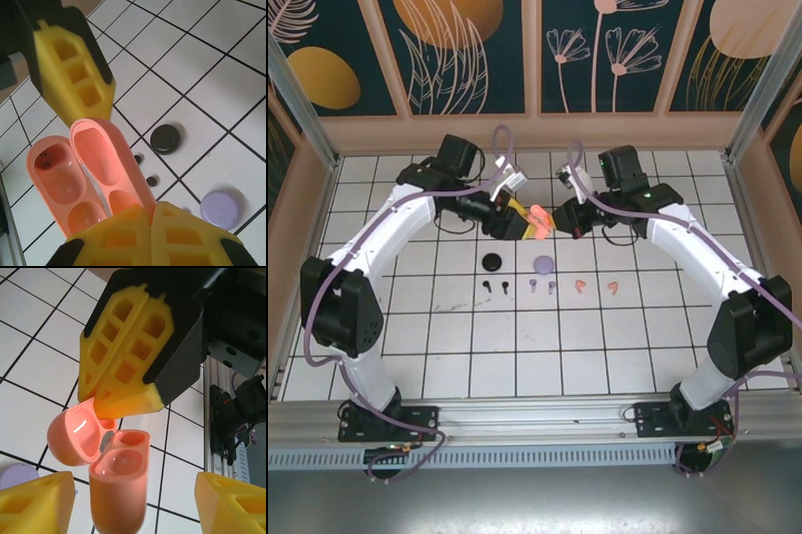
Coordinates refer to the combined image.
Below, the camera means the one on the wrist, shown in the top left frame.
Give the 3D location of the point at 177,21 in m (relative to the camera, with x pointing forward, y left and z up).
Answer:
(0.442, -0.091, 0.228)

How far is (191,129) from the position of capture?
1.109 ft

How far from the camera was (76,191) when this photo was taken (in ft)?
0.378

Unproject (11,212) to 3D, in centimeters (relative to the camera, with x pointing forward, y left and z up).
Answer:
(45.5, 24.7, -16.2)

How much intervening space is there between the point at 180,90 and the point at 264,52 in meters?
0.143

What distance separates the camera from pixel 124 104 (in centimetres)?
42.2

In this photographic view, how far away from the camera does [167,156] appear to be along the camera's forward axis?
1.119 ft

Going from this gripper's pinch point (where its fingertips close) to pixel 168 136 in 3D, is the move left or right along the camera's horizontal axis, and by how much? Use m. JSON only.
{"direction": "right", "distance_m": 0.047}

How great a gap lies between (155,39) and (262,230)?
0.386 meters

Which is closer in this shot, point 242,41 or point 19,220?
point 242,41

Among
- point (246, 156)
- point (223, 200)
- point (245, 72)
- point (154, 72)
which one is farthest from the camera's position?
point (154, 72)

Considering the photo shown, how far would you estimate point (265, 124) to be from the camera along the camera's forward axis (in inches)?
11.40

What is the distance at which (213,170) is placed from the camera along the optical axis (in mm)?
300

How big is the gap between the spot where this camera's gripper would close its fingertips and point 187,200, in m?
0.228

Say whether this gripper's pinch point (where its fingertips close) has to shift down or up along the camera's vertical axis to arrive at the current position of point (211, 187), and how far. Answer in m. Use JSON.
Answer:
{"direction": "down", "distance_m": 0.039}

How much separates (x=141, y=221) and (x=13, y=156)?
1.724ft

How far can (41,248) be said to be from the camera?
38.6 centimetres

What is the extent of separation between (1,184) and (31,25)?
0.498 meters

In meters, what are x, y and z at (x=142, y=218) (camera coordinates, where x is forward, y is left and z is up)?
(0.076, -0.003, -0.030)

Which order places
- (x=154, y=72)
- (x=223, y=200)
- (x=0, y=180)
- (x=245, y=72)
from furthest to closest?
(x=0, y=180), (x=154, y=72), (x=245, y=72), (x=223, y=200)

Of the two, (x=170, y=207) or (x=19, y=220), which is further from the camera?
(x=19, y=220)

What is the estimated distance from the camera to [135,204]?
8.6 cm

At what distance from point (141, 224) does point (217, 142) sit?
0.890 feet

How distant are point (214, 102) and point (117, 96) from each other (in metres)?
0.190

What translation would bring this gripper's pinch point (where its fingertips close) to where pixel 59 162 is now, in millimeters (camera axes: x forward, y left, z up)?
(22, 45, 20)

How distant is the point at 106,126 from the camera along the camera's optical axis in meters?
0.082
